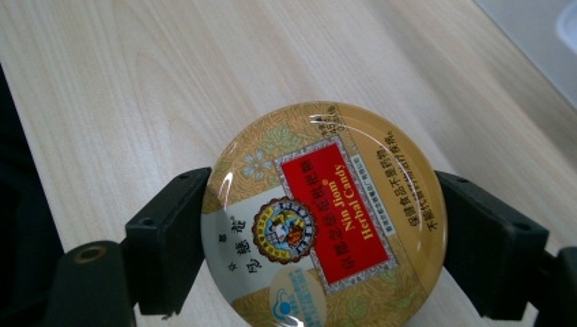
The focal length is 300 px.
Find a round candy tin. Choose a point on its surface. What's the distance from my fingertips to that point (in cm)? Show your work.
Where the fingertips would meet: pixel (311, 180), depth ≈ 11.2 cm
Round candy tin: pixel (325, 218), depth ≈ 7.1 cm
Forward = object depth − fingertip depth = 7.1 − 11.2 = -4.1 cm
Right of the fingertips ≈ 0.0 cm
Down from the fingertips ≈ 0.7 cm
Straight-line distance = √(forward² + right² + down²) = √((-4.1)² + 0.0² + 0.7²) = 4.2 cm
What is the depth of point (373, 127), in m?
0.076
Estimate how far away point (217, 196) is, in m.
0.074
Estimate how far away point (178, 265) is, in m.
0.068
